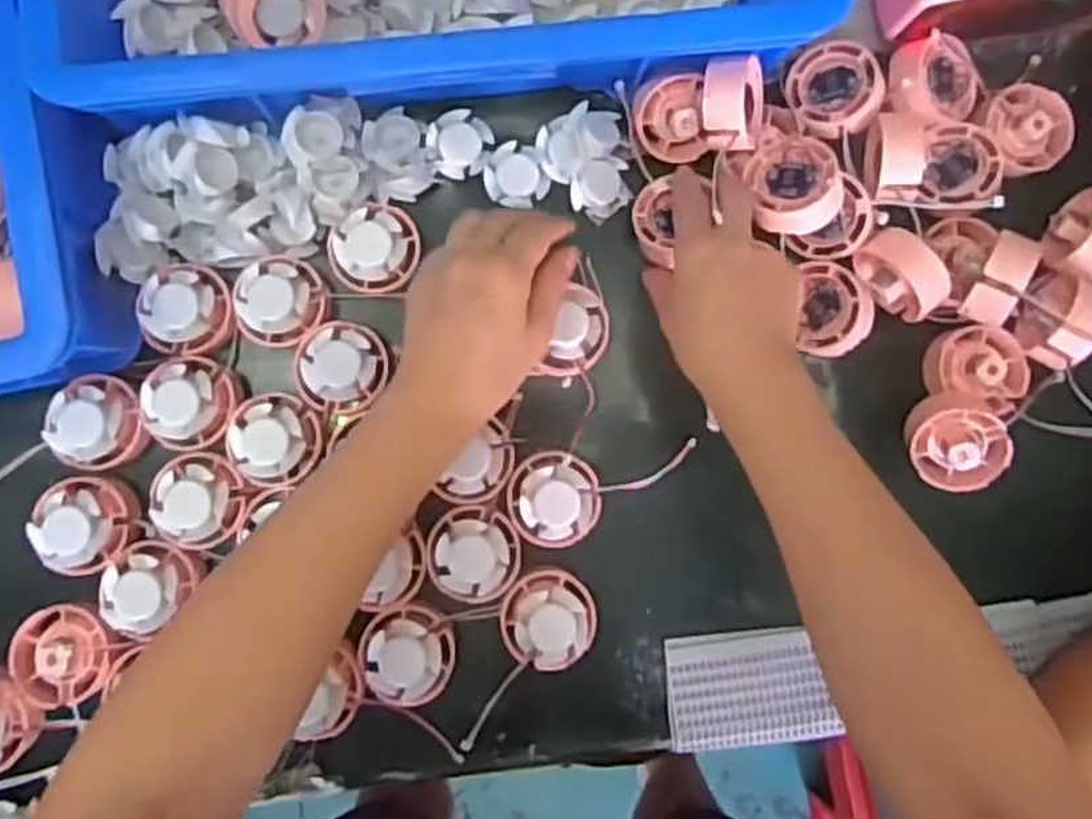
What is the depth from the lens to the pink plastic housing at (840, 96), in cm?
56.6
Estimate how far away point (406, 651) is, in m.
0.51
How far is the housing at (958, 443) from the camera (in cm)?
54.7
